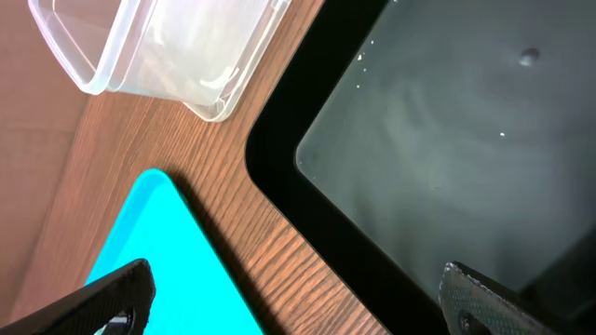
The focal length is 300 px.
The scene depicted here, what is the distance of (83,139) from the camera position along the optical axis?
44.5cm

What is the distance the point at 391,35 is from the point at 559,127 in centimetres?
9.9

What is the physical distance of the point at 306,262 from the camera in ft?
0.69

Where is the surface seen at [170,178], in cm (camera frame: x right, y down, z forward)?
(-11.7, 1.1, 28.2)

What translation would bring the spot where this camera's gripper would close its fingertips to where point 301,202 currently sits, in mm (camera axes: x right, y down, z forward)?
(4, -12, 95)

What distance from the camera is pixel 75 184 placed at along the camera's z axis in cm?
45.2

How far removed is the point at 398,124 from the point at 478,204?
6.0 cm

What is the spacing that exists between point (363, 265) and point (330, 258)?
21mm

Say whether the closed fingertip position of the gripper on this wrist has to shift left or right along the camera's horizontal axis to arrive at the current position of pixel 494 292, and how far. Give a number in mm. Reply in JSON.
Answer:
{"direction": "right", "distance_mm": 47}

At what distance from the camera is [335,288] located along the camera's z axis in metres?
0.20

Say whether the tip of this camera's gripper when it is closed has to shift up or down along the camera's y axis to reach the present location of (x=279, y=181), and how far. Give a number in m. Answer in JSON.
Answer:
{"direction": "up", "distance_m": 0.025}

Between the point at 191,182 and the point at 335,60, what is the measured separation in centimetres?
18.0

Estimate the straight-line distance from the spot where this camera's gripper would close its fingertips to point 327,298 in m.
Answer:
0.12

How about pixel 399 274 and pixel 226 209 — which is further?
pixel 226 209

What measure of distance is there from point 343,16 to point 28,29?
0.40 m

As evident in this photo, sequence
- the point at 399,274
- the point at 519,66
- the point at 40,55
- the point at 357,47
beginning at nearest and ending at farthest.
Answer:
the point at 519,66, the point at 399,274, the point at 357,47, the point at 40,55

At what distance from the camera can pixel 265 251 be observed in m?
0.23

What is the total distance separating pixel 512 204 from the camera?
5.70 inches

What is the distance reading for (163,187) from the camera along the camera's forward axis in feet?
1.00

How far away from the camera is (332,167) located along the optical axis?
20.2cm

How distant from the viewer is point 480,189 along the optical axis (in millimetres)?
153

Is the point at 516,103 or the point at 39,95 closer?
the point at 516,103

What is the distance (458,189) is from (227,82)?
0.19 meters

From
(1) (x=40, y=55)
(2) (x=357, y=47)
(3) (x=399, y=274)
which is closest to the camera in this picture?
(3) (x=399, y=274)

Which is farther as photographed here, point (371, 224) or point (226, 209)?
point (226, 209)

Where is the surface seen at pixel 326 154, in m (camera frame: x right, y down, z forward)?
(0.021, -0.008, 0.205)

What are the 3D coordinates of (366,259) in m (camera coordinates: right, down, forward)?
(0.041, 0.053, 0.173)
